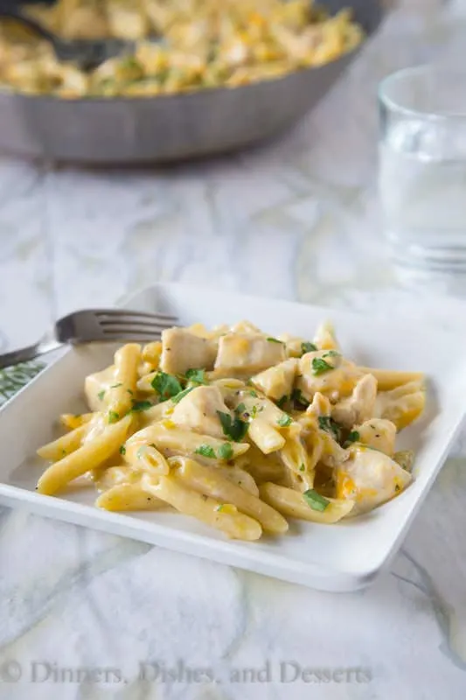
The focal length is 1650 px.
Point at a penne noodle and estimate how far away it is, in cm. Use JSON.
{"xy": [187, 443], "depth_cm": 73.0}
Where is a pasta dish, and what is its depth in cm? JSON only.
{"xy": [239, 431], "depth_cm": 74.2}
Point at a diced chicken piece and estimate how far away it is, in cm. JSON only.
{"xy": [370, 479], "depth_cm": 71.3}
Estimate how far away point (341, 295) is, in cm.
98.5
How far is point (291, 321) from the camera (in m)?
0.864
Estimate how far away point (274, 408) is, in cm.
74.3
